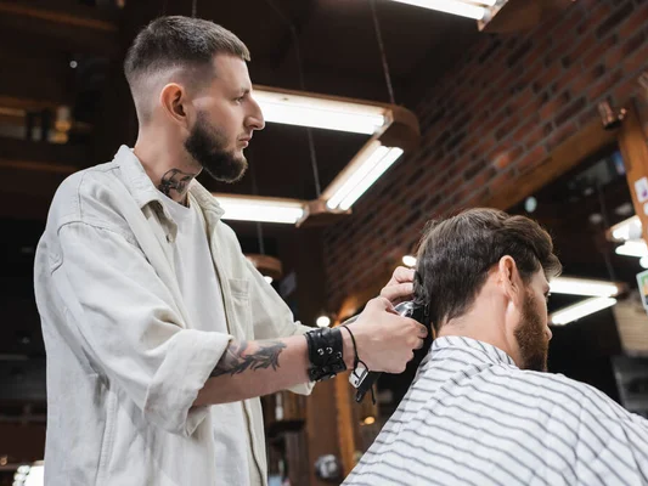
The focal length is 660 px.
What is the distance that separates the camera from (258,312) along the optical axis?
5.16 feet

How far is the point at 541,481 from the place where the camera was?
0.95m

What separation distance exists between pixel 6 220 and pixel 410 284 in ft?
19.3

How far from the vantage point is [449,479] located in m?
1.01

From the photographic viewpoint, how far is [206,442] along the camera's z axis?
1072 mm

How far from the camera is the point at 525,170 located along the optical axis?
3.97m

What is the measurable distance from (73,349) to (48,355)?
0.08m

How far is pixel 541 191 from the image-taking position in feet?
13.4

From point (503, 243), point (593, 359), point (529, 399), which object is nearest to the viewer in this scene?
point (529, 399)

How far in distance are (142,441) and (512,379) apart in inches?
23.6

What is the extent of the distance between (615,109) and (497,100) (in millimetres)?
1166

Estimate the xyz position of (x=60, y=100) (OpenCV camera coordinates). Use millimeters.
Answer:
(-2035, -1102, 5154)

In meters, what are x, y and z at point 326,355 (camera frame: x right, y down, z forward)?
(0.00, 0.18, 1.06)

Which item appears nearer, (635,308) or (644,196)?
(644,196)

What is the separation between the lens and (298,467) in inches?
234

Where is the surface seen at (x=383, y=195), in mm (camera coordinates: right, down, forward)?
(499, -402, 5560)

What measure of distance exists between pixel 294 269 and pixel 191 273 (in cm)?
502

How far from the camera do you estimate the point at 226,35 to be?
1.42 meters

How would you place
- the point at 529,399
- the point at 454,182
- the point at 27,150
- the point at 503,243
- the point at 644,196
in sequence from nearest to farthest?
the point at 529,399, the point at 503,243, the point at 644,196, the point at 454,182, the point at 27,150

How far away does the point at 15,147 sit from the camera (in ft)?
18.1

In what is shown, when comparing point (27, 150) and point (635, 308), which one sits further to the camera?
point (635, 308)

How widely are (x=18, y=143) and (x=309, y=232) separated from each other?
2.66 metres
